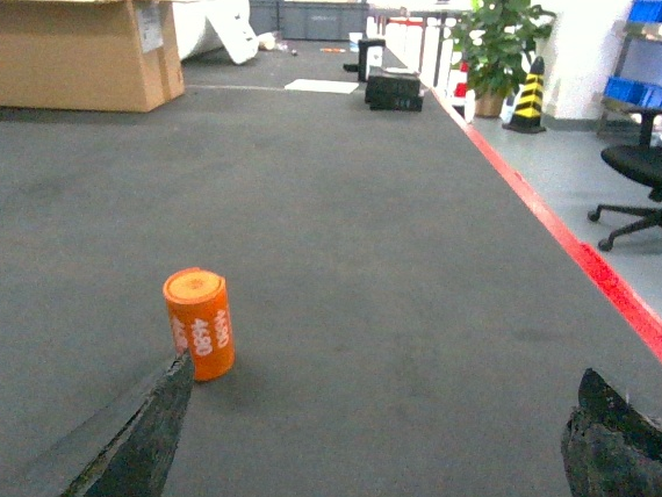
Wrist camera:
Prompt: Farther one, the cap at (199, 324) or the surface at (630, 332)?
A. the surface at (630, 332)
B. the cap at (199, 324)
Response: A. the surface at (630, 332)

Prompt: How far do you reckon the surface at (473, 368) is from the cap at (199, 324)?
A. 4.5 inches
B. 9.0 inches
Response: B. 9.0 inches

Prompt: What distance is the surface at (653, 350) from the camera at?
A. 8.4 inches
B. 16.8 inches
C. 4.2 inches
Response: B. 16.8 inches

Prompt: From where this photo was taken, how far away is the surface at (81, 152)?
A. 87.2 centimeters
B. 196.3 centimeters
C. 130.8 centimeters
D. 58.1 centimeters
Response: A. 87.2 centimeters

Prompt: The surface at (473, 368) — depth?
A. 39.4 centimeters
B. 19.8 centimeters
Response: A. 39.4 centimeters

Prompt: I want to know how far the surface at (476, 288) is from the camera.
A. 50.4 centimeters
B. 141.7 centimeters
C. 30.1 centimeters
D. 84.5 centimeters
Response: A. 50.4 centimeters

